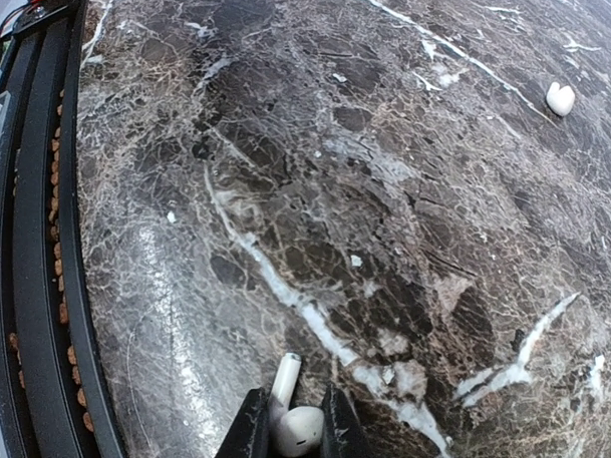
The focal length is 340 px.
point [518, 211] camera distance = 0.128 metres.
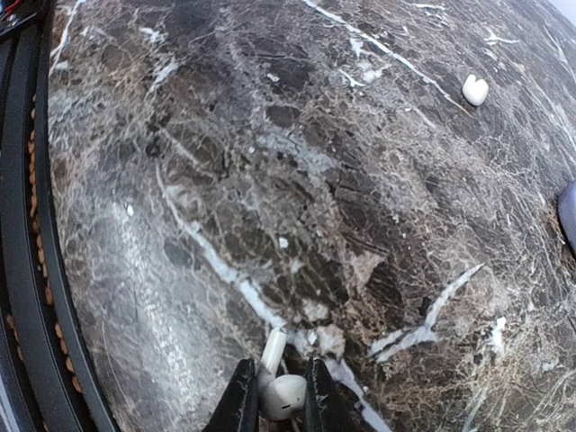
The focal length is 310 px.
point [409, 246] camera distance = 0.130 metres.
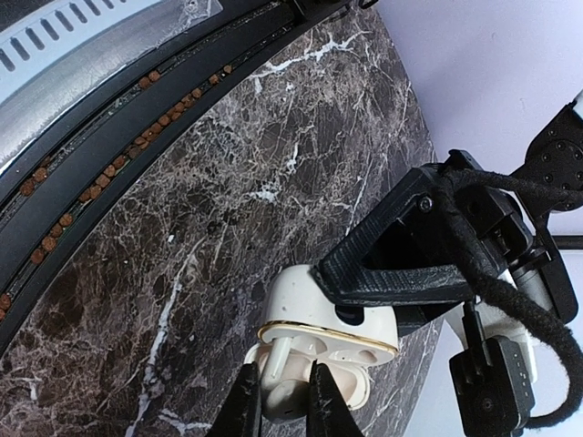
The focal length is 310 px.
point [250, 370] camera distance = 0.085 metres.
